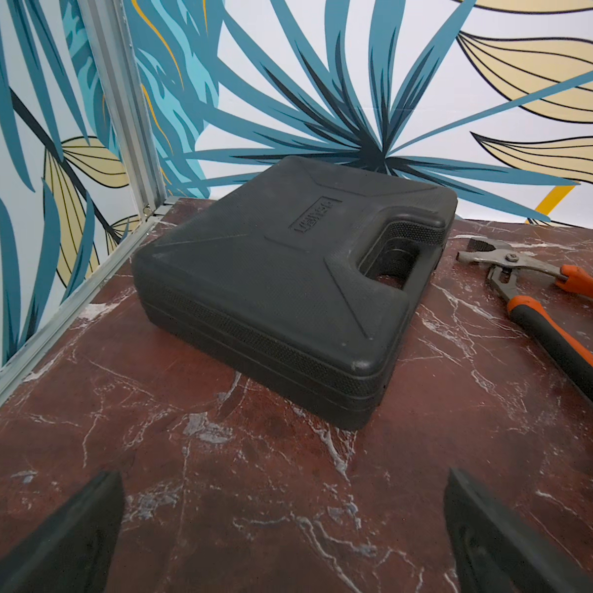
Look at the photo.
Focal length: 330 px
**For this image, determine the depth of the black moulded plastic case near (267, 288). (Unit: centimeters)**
20.7

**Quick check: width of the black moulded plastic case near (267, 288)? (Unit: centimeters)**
18.0

